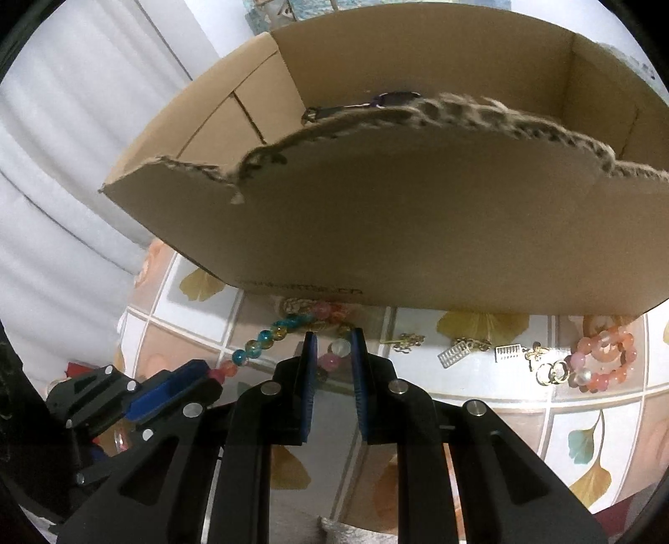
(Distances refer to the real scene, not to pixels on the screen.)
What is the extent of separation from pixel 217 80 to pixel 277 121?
76 millimetres

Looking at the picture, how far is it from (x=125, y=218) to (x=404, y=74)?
1.219 m

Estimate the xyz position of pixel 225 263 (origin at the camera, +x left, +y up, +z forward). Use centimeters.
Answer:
(4.8, 0.6, 11.0)

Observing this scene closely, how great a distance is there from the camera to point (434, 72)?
175mm

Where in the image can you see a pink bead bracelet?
(606, 360)

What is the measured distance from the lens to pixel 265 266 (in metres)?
0.105

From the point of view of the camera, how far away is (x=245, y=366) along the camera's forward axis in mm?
138

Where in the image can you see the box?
[397, 230]

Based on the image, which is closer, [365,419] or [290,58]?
[365,419]

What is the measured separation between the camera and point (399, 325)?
12.5 centimetres

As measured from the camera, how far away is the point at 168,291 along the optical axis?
0.186m

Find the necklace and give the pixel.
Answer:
[268,339]

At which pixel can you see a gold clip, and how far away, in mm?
(406, 341), 120 mm

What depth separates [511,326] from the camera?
10.6 cm

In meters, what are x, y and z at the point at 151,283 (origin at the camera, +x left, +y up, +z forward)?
(0.170, -0.006, 0.199)

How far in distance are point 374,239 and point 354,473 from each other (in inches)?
4.29

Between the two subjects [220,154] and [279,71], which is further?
[279,71]

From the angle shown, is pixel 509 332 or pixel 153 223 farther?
pixel 509 332

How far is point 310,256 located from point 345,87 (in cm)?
22.4

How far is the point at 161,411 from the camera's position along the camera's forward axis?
3.68 inches

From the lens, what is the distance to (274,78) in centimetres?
16.7
